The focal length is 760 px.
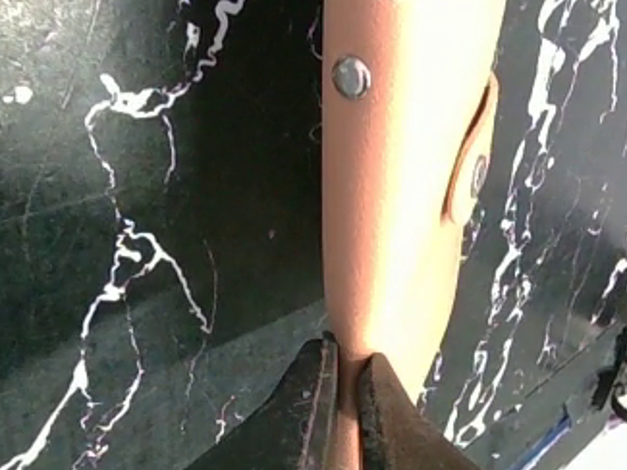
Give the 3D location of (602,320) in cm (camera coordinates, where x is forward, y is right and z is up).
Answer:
(42.0, 16.5, -4.9)

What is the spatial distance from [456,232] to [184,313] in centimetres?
6.1

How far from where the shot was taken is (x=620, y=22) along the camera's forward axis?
0.259 meters

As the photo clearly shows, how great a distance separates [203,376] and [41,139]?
7.7cm

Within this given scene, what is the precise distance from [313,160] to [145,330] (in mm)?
53

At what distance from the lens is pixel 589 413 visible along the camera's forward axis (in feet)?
1.630

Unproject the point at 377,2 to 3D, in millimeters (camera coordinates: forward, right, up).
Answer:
(105, 9, 32)

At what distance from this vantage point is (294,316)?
0.197 m

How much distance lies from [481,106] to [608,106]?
0.163 m

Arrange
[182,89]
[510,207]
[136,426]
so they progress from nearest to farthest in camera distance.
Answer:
1. [182,89]
2. [136,426]
3. [510,207]

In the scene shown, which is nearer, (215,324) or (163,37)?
(163,37)

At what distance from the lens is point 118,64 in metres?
0.127

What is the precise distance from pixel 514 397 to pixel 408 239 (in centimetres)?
26.4

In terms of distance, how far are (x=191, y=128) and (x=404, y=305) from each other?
0.170ft

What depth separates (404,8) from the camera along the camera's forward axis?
105mm

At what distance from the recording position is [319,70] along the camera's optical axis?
0.531 ft

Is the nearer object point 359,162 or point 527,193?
point 359,162

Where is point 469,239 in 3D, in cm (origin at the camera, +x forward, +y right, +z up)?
(25.0, 5.2, -0.2)

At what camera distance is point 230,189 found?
0.523ft

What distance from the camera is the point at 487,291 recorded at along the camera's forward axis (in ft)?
0.922

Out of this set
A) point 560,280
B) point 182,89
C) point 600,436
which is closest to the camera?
point 182,89

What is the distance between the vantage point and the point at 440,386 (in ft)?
0.947

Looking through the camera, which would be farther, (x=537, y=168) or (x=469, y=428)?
(x=469, y=428)
